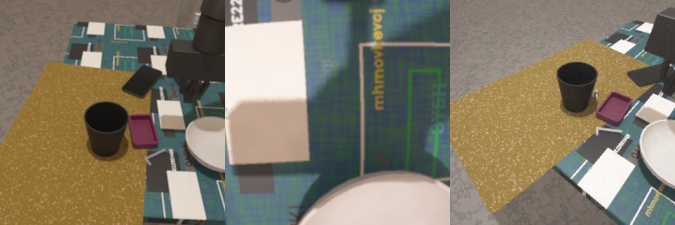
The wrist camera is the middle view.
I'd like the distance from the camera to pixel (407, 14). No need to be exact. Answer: 22cm
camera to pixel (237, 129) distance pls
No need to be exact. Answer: 23cm
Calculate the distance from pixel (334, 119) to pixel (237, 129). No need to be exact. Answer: 7cm
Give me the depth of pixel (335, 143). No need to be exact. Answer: 24cm
